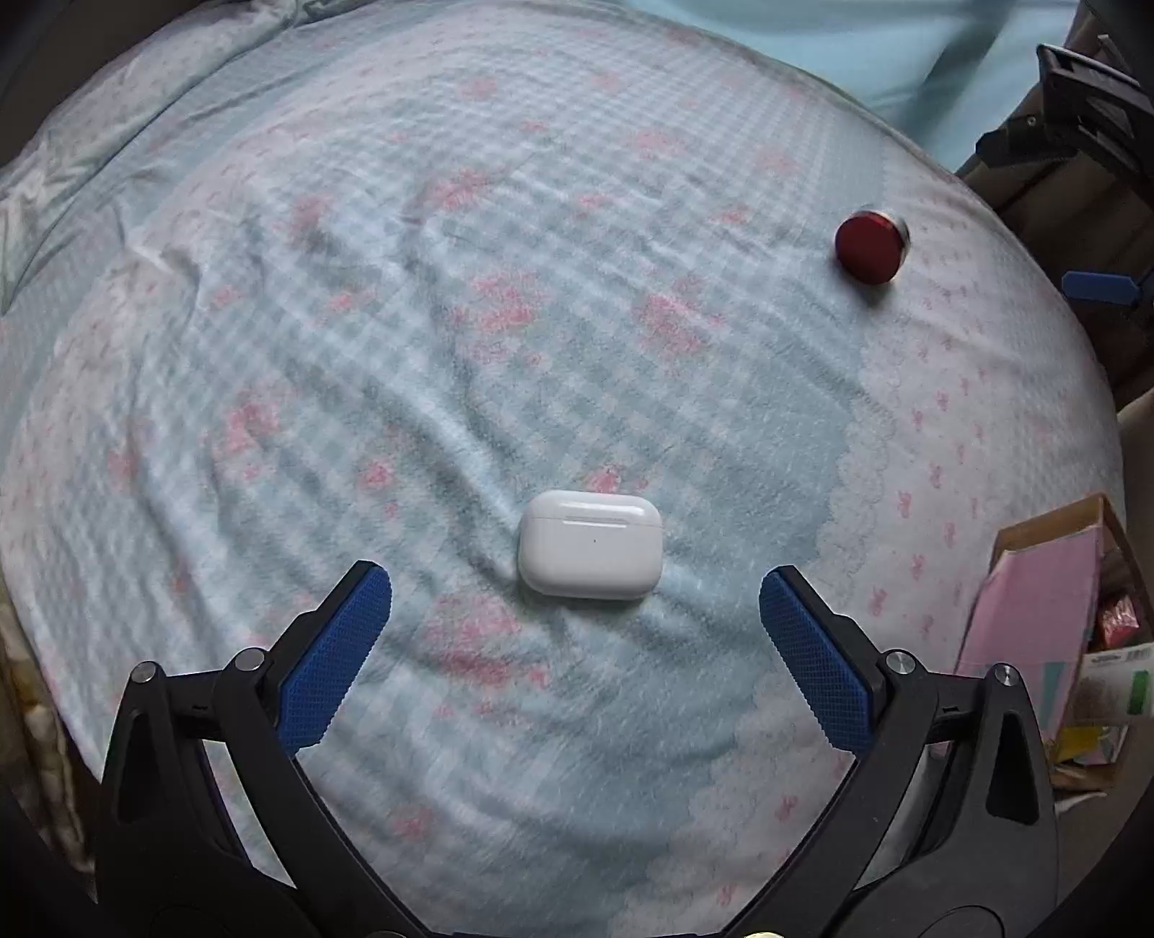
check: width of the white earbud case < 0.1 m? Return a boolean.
true
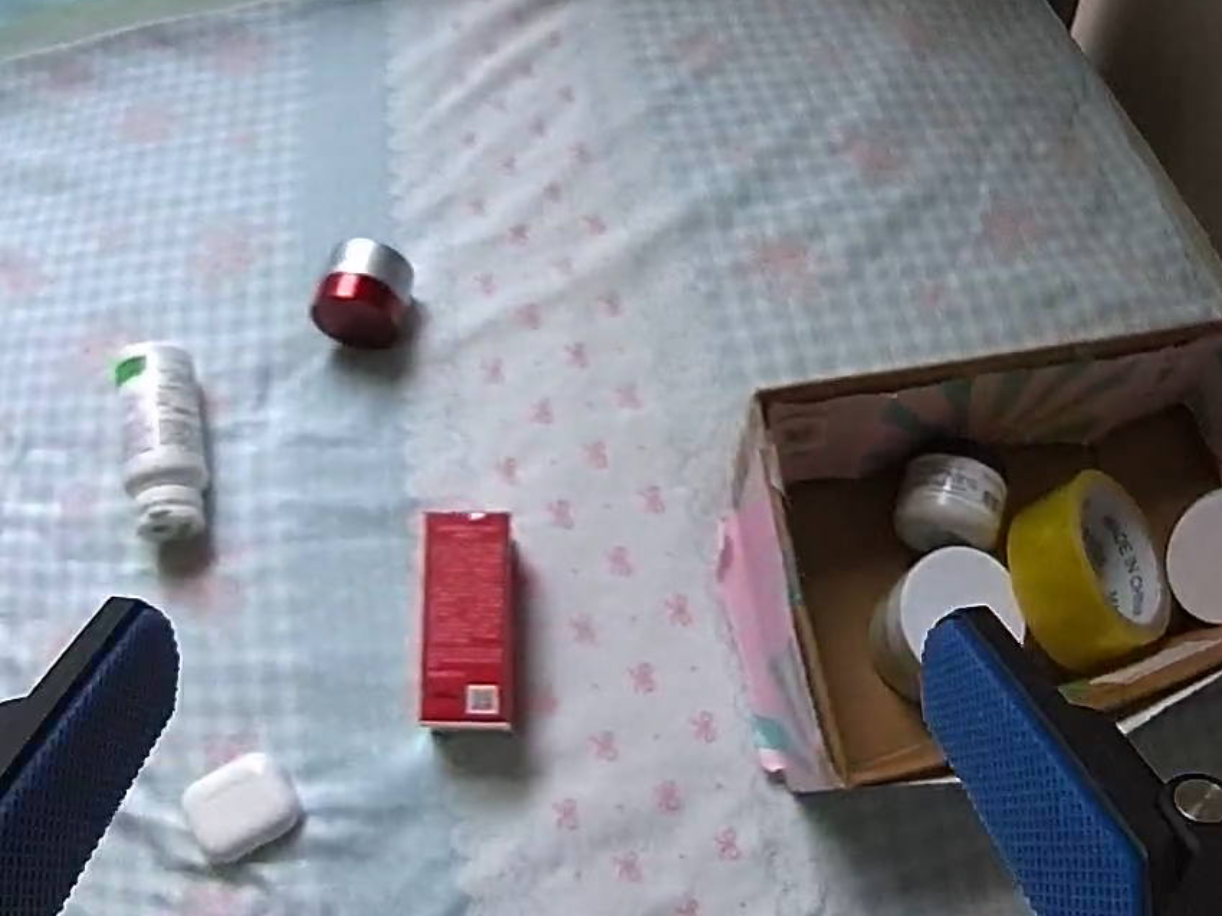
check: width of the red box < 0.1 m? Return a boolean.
true
